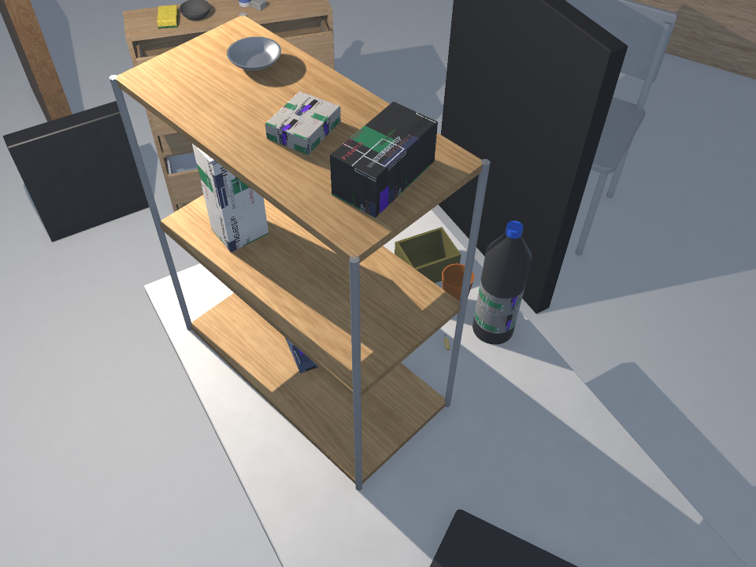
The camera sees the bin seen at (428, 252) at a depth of 5.7 feet.
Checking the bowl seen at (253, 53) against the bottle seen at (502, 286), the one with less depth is the bowl.
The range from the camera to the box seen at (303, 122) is 3.3 feet.
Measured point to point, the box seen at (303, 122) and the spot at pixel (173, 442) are 5.6 feet apart.
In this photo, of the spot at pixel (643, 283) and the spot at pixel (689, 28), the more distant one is the spot at pixel (689, 28).
